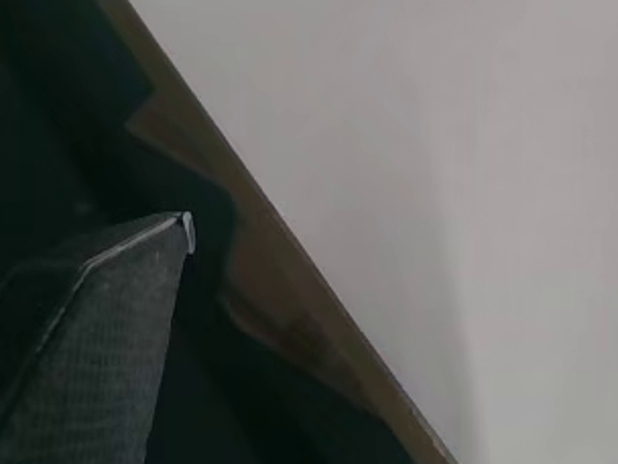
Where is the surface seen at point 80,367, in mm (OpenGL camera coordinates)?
(-20, -12, -74)

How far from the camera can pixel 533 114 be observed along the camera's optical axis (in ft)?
0.68

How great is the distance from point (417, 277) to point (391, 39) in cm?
6.8

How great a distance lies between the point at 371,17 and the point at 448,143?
42 mm

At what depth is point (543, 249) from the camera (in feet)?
0.62

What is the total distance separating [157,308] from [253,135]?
9.8 centimetres

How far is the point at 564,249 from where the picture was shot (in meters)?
0.19

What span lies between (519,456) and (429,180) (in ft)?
0.22

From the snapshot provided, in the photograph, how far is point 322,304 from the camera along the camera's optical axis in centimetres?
17.9

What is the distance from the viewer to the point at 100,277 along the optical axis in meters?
0.08

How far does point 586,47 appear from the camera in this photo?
220 millimetres

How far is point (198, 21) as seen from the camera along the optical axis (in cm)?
20.0

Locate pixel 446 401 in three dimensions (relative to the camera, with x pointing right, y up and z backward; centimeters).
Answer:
(2.9, -3.6, -17.0)

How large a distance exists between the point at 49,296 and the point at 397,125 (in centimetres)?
13.4

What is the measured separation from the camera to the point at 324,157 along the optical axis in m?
0.19

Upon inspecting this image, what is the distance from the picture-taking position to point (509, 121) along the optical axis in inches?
8.00

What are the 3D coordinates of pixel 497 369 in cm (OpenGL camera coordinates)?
(4.1, -3.0, -17.3)

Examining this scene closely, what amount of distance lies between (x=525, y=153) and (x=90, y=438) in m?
0.15
